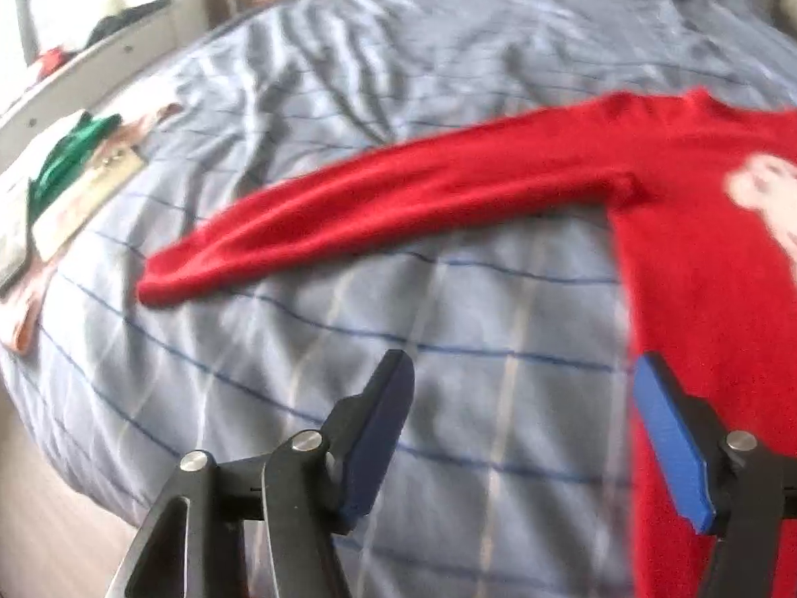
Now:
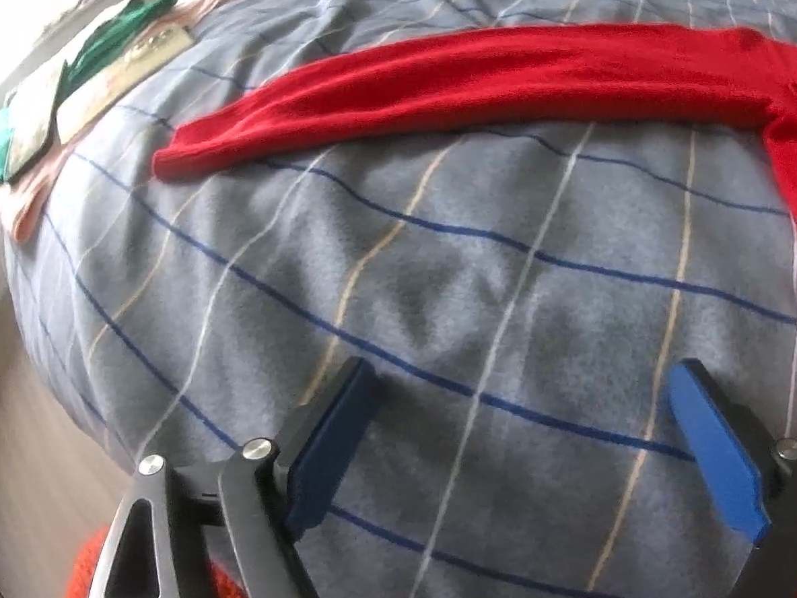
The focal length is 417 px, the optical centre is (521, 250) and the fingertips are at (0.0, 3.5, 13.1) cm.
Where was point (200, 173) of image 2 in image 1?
[176, 301]
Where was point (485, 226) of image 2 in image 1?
[379, 329]
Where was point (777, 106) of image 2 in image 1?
[620, 182]
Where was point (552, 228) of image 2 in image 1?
[427, 324]
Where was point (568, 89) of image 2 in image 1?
[437, 207]
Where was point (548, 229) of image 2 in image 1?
[424, 325]
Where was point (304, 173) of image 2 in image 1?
[253, 299]
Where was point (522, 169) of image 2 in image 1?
[402, 282]
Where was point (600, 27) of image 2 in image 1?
[474, 129]
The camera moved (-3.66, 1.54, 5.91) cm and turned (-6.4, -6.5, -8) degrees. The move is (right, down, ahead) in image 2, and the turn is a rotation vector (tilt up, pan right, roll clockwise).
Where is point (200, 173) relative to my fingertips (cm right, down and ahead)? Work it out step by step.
In image 1: (176, 301)
Lens distortion: too large to triangulate
Estimated depth ≈ 14.4 cm
Right of the camera ≈ -14.4 cm
Down from the camera ≈ -3.5 cm
From the fingertips = (right, down, depth) - fingertips = (-14.4, -3.5, 14.4) - (0.0, 3.5, 13.1) = (-14.4, -7.0, 1.3) cm
If I closed now, would that point be between the fingertips? no
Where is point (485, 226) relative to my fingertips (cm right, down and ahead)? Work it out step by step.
In image 1: (379, 329)
Lens distortion: too large to triangulate
Estimated depth ≈ 13.7 cm
Right of the camera = (x - centre x) × depth / focal length = (485 - 521) × 13.7 / 417 = -1.2 cm
Down from the camera = (y - centre y) × depth / focal length = (226 - 250) × 13.7 / 417 = -0.8 cm
From the fingertips = (right, down, depth) - fingertips = (-1.2, -0.8, 13.7) - (0.0, 3.5, 13.1) = (-1.2, -4.3, 0.6) cm
If I closed now, would that point be between the fingertips? no
